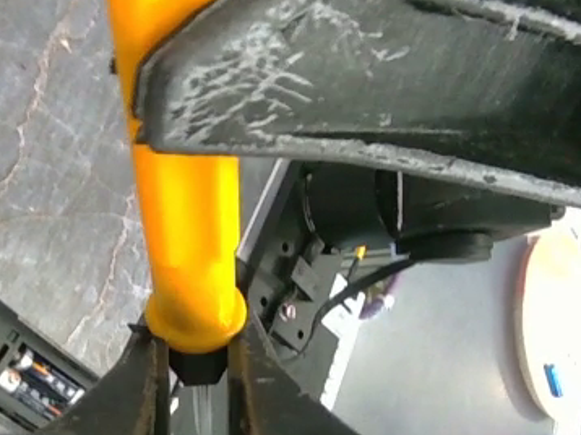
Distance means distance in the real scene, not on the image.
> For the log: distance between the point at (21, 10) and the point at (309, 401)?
269 mm
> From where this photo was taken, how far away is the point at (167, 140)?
77 mm
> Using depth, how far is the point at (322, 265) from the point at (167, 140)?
357 mm
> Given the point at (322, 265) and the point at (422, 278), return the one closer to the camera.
the point at (322, 265)
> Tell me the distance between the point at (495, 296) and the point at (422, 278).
141 mm
